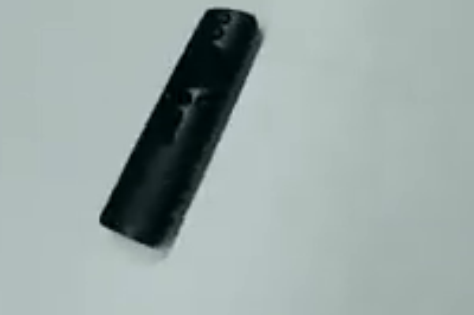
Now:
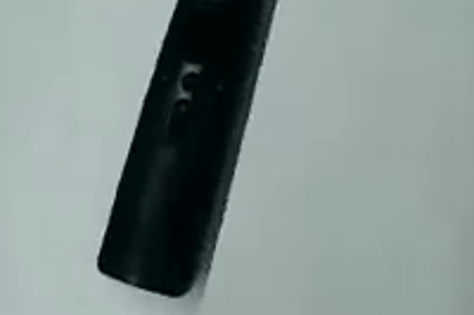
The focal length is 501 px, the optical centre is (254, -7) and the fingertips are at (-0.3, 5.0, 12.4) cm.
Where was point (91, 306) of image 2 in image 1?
[92, 253]
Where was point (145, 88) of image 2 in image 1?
[161, 108]
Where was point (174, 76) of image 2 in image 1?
[180, 97]
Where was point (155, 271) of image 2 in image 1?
[138, 223]
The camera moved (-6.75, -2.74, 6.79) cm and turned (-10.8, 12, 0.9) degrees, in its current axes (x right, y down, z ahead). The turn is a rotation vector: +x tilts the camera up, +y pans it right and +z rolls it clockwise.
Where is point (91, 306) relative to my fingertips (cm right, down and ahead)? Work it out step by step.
In image 1: (92, 253)
Lens distortion: too large to triangulate
Depth by eye: about 16.5 cm
Right of the camera: about -6.6 cm
Down from the camera: about 12.6 cm
From the fingertips = (right, down, depth) - fingertips = (-6.6, 12.6, 16.5) - (-0.3, 5.0, 12.4) = (-6.3, 7.6, 4.1) cm
Between the fingers? no
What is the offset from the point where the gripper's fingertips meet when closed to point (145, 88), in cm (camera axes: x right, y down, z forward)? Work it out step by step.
In image 1: (161, 108)
Lens distortion: small
With the camera's turn undone = (161, 108) rotated by (10.8, -12, -0.9) degrees = (51, 18)
Shift in x = 51 - 145 = -94 px
Pixels from centre = 51 - 254 = -203 px
Depth = (focal length * move right - pixels from centre * move ahead) / shift = (501 * (-6.75) - (-203) * 6.79) / (-94) = (-3381.75 - (-1378.37)) / (-94) = -2003.38 / (-94) = 21.3 cm
Right of the camera: about -4.8 cm
Down from the camera: about 4.2 cm
From the fingertips = (right, down, depth) - fingertips = (-4.8, 4.2, 21.3) - (-0.3, 5.0, 12.4) = (-4.5, -0.8, 8.9) cm
Between the fingers? no
